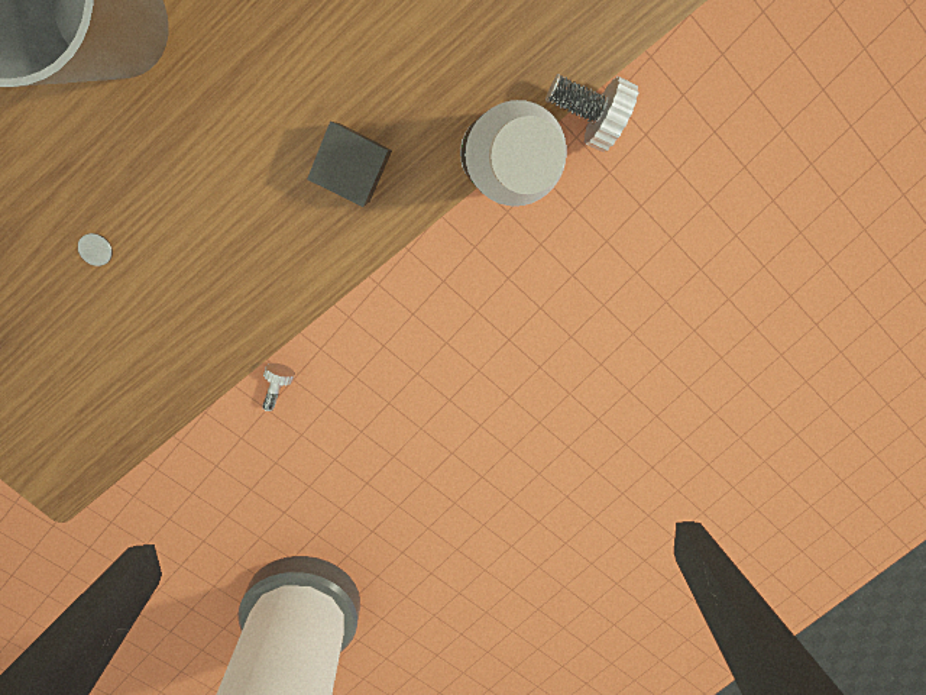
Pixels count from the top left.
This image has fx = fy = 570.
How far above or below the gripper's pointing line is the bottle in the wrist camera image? About 6.5 cm up.
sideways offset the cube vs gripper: 5.1 cm to the left, roughly.
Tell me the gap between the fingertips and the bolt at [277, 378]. 29.0 cm in a straight line.
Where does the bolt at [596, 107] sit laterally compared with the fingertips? Close to 8.5 cm to the right.
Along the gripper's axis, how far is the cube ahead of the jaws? Approximately 24.4 cm.
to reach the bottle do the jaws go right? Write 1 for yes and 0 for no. 1
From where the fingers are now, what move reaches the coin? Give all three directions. Approximately 21.6 cm to the left, 0.8 cm up and 27.1 cm forward.
